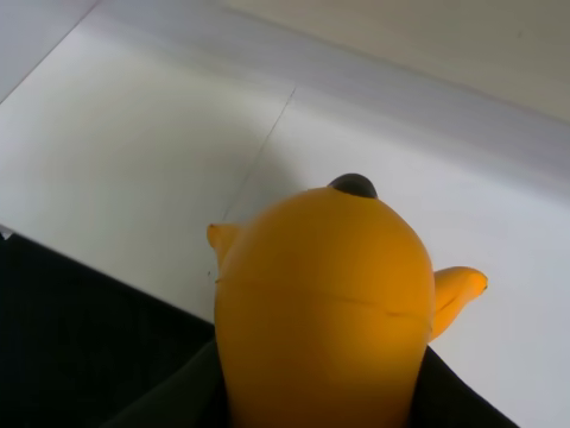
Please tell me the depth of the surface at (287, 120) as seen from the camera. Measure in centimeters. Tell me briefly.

From where the picture was taken, the surface at (287, 120) is about 23.3 centimeters away.

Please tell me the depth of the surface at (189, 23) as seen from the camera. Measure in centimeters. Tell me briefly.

From where the picture was taken, the surface at (189, 23) is about 26.9 centimeters away.

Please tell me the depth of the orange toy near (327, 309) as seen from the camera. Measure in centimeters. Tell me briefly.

From where the picture was taken, the orange toy near (327, 309) is about 7.0 centimeters away.

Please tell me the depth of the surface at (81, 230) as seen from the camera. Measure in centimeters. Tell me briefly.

From where the picture was taken, the surface at (81, 230) is about 20.4 centimeters away.

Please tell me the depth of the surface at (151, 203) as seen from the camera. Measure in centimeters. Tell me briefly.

From where the picture was taken, the surface at (151, 203) is about 21.1 centimeters away.

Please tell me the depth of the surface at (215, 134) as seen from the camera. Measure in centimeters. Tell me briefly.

From where the picture was taken, the surface at (215, 134) is about 23.0 centimeters away.

